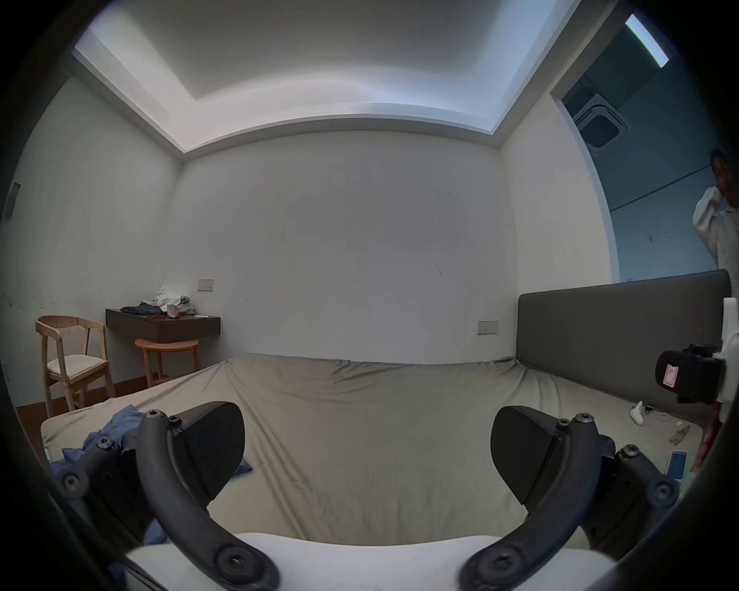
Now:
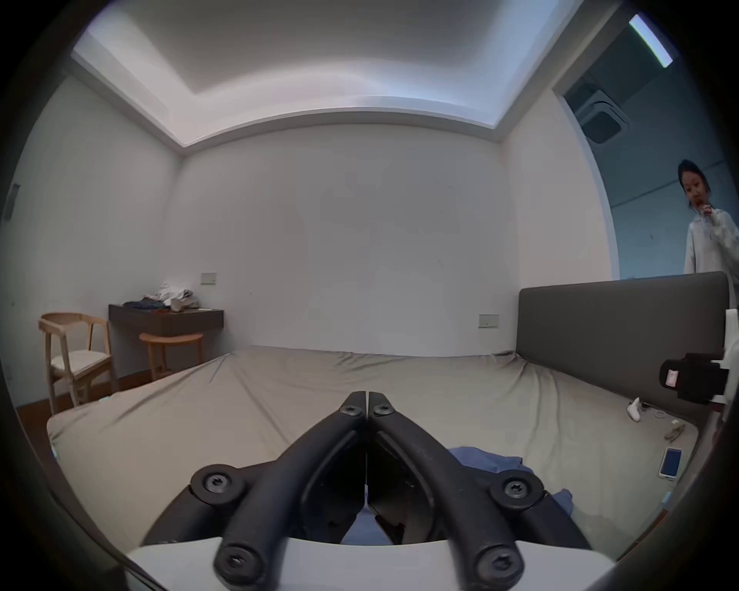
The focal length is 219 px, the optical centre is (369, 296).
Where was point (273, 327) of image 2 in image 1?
[269, 334]
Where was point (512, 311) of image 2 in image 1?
[511, 318]
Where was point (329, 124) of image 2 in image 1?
[327, 130]
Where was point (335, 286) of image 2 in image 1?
[332, 293]
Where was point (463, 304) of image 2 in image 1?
[462, 312]
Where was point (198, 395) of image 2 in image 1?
[192, 402]
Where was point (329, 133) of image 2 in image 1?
[327, 140]
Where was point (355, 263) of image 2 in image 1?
[352, 271]
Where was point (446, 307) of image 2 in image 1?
[445, 314]
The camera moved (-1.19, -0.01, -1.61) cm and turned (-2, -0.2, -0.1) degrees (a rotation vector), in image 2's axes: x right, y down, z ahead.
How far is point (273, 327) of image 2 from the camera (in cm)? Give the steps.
Same point in image 1: (269, 334)
Lens distortion: too large to triangulate
Estimated depth ≈ 149.3 cm
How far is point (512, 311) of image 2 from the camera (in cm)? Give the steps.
Same point in image 1: (511, 318)
Lens distortion: too large to triangulate
Estimated depth ≈ 147.2 cm
